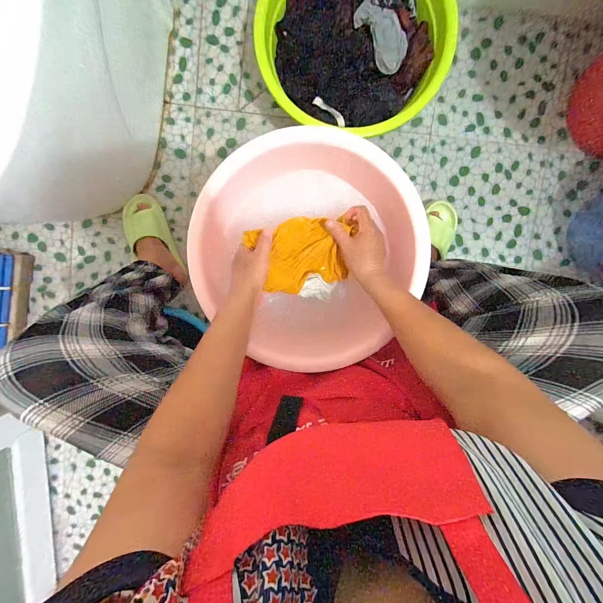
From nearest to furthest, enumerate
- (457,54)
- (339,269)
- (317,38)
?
1. (339,269)
2. (317,38)
3. (457,54)

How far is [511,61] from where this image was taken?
0.71 meters

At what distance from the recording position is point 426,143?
2.443 feet

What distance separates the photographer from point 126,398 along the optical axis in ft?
1.21

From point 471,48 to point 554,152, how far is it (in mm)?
329

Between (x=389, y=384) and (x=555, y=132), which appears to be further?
(x=555, y=132)

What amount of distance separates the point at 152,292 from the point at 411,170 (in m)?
0.68

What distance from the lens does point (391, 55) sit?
604 mm

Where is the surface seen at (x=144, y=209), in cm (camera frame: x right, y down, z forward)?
(-38.2, -22.2, 70.9)

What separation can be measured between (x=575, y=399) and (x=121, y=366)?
54.1cm

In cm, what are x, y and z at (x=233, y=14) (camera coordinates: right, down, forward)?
(-16.6, -70.3, 71.4)

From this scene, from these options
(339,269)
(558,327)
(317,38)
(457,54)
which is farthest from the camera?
(457,54)

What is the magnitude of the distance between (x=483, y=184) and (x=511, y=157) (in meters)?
0.09

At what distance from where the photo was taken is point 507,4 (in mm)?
688

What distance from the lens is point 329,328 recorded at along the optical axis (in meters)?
0.58

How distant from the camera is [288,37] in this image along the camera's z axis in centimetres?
62.6

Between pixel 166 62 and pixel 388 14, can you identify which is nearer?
pixel 388 14

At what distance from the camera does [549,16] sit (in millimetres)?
673

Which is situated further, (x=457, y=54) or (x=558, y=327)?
(x=457, y=54)

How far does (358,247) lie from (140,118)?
58.4 cm

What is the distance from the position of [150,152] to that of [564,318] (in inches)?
34.51

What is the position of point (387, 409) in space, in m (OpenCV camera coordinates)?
(0.108, 0.136, 0.367)

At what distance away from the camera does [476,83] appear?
0.72 meters
